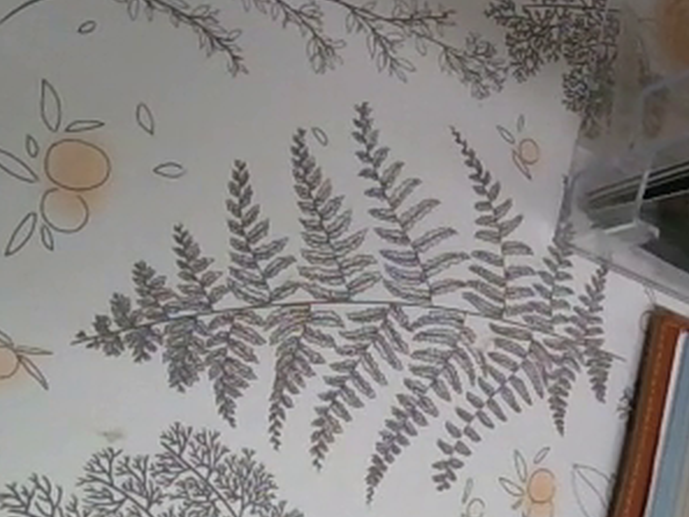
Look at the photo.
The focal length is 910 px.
Question: How far is the surface at column 66, row 409 to the surface at column 219, row 508, in m? Use a full sentence.
Answer: As the crow flies, the surface at column 66, row 409 to the surface at column 219, row 508 is 0.042 m.

Question: Find the depth of the surface at column 219, row 508. Use m. Use a full sentence.
Answer: The surface at column 219, row 508 appears at a camera distance of 0.217 m.

Question: What depth would a depth sensor at the camera report for the surface at column 483, row 318, in m? Use a full sentence.
Answer: The surface at column 483, row 318 has a depth from the camera of 0.254 m.

Question: What's the range from the camera to the surface at column 632, row 235, in m? Use a full sentence.
Answer: From the viewpoint of this photo, the surface at column 632, row 235 is 0.261 m away.

Question: How much farther off is the surface at column 520, row 251 than the surface at column 149, row 177, in m? Use a full sentence.
Answer: The distance from the camera to the surface at column 520, row 251 exceeds that to the surface at column 149, row 177 by 0.050 m.

Question: How far is the surface at column 265, row 348 from where the picture was taken, in m? Use a full sentence.
Answer: Measured from the camera, the surface at column 265, row 348 is 0.223 m away.

Question: Say the depth of the surface at column 66, row 409. Use m. Use a full sentence.
Answer: The surface at column 66, row 409 sits 0.202 m from the camera.

